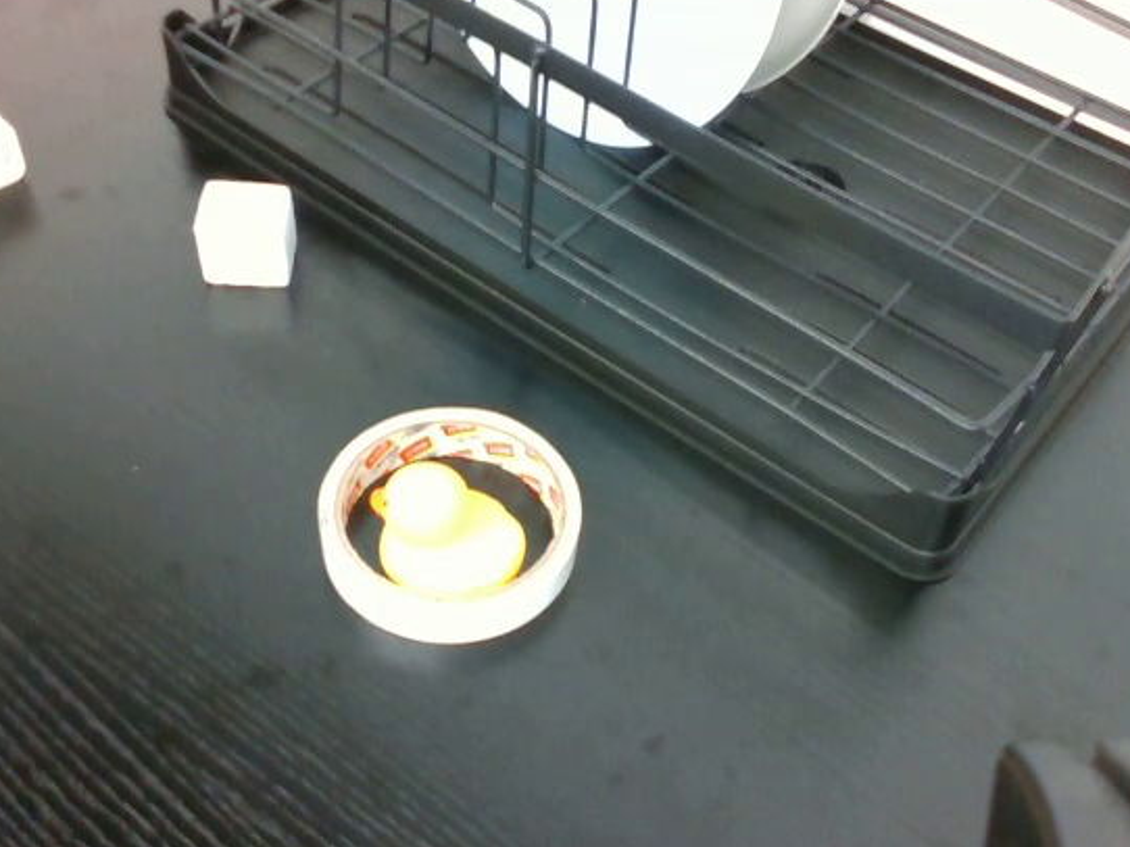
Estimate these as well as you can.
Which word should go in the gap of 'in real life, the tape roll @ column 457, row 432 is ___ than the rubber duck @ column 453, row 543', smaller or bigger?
Bigger.

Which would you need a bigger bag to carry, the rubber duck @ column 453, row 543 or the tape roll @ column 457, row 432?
The tape roll.

